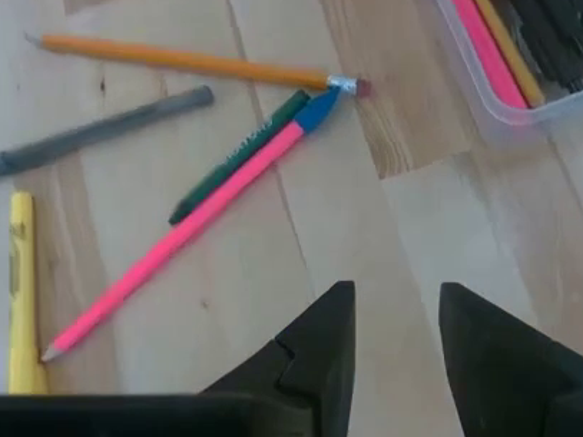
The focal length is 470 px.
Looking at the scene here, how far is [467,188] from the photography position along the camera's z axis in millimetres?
200

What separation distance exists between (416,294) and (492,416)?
0.417 feet

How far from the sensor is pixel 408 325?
7.68 inches

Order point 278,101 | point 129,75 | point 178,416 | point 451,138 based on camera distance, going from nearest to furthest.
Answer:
point 178,416 → point 451,138 → point 278,101 → point 129,75

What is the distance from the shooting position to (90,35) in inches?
10.51

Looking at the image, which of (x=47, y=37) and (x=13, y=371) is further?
(x=47, y=37)

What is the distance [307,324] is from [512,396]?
35 millimetres

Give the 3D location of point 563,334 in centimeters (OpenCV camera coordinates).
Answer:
(11.2, 4.8, 17.9)

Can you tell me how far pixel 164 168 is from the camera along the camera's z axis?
23.9 centimetres

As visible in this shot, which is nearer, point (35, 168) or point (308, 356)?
point (308, 356)

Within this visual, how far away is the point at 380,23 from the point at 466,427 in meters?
0.20

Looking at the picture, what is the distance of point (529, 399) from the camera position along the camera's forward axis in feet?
0.19

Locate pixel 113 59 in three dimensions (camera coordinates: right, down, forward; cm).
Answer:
(-9.2, -8.4, 26.0)

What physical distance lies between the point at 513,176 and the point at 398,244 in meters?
0.06

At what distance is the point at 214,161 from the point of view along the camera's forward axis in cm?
23.3

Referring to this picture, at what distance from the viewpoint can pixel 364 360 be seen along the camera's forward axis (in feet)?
0.65

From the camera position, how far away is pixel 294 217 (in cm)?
21.7

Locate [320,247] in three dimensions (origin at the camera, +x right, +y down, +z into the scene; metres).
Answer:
(0.014, 0.013, 0.212)

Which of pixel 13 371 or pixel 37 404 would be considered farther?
pixel 13 371

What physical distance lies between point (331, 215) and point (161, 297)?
0.288 feet

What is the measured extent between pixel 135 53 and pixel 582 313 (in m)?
0.25

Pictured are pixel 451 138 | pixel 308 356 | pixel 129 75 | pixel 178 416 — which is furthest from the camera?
pixel 129 75

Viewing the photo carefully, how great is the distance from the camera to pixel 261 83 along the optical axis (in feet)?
0.77
